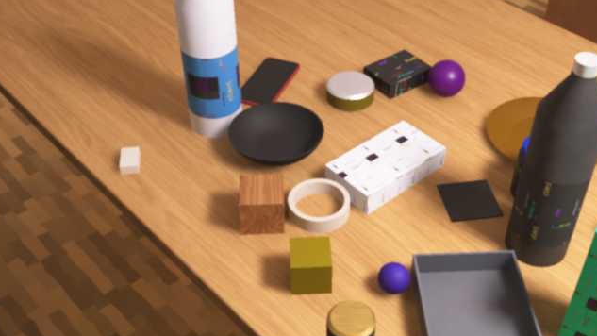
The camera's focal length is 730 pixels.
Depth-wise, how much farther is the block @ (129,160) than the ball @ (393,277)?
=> about 22.1 centimetres
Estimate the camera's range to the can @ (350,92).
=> about 126.7 centimetres
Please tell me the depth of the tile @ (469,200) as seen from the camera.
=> about 110.4 centimetres
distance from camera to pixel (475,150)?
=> about 119.8 centimetres
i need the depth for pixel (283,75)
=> about 135.7 centimetres
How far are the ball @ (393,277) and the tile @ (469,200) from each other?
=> about 22.8 centimetres
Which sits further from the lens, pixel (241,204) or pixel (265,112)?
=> pixel (265,112)
